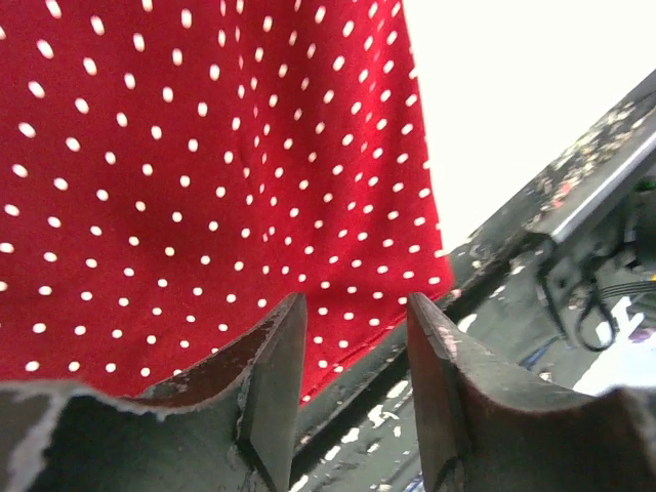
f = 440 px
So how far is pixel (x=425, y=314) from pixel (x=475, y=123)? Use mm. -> 151 mm
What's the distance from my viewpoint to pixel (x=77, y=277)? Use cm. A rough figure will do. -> 15 cm
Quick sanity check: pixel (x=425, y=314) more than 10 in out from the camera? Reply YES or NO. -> NO
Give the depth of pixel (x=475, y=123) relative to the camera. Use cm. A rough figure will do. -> 23 cm
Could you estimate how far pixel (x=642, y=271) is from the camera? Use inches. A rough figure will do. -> 11 in
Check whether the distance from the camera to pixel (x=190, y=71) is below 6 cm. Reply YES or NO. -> NO
